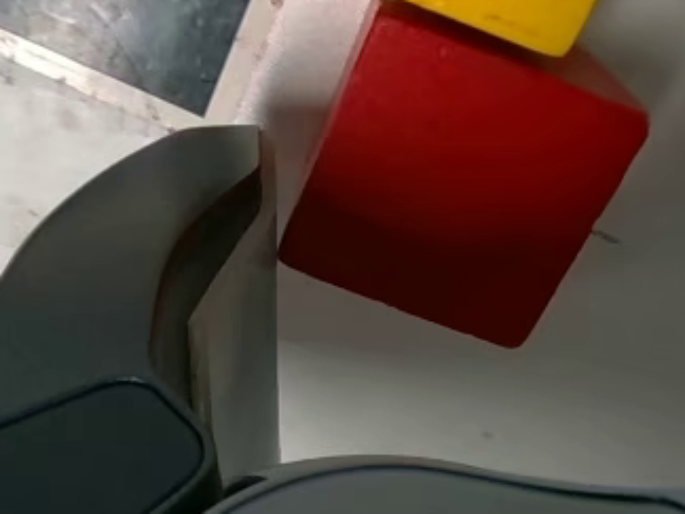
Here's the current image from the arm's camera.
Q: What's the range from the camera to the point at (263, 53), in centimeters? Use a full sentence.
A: Looking through the camera, the point at (263, 53) is about 14.8 cm away.
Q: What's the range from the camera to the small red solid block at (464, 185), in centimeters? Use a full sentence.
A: Looking through the camera, the small red solid block at (464, 185) is about 11.3 cm away.
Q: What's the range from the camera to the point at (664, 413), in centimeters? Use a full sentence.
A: Looking through the camera, the point at (664, 413) is about 17.7 cm away.
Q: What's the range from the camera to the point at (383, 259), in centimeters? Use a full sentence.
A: Looking through the camera, the point at (383, 259) is about 11.9 cm away.
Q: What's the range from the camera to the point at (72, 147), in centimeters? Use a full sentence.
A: Looking through the camera, the point at (72, 147) is about 15.8 cm away.
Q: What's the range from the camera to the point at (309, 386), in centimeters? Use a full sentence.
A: Looking through the camera, the point at (309, 386) is about 17.9 cm away.
